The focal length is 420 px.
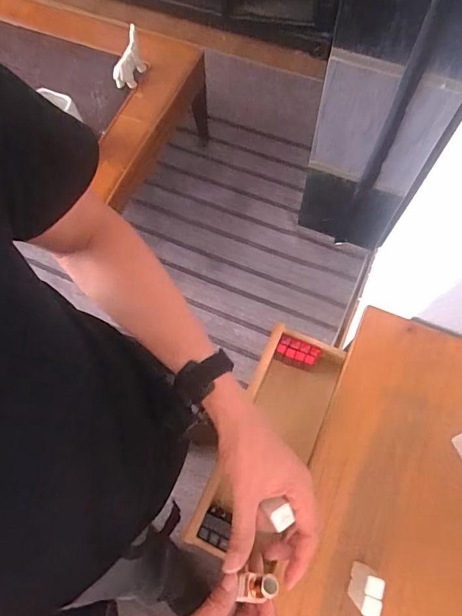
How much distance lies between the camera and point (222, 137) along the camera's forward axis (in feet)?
6.34

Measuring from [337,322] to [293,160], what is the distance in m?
0.77

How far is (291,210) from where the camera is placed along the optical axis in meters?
1.76

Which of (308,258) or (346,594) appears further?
(308,258)

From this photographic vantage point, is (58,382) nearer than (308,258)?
Yes

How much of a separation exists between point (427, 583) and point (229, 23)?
2.41 m

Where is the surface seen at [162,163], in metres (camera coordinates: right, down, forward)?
(-0.301, -0.633, 1.825)

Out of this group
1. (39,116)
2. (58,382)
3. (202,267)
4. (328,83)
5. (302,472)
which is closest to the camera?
(39,116)

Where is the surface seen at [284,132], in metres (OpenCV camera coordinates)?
(0.241, -0.785, 1.868)

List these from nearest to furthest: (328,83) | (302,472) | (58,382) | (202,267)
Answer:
1. (302,472)
2. (58,382)
3. (328,83)
4. (202,267)

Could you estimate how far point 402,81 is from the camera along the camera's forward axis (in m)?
0.97

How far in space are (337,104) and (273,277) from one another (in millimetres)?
707

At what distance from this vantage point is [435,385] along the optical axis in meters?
0.67

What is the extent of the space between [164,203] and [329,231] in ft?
2.29

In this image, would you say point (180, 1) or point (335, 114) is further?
point (180, 1)

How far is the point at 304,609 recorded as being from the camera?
0.57 metres

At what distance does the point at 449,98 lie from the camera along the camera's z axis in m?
0.96

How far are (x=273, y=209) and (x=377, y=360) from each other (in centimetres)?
123.1

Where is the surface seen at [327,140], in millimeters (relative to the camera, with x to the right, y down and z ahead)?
(293, -509, 1267)

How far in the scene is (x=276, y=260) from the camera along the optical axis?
1.70m

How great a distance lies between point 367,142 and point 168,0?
5.092 feet

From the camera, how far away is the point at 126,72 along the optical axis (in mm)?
1375

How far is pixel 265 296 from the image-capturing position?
64.59 inches
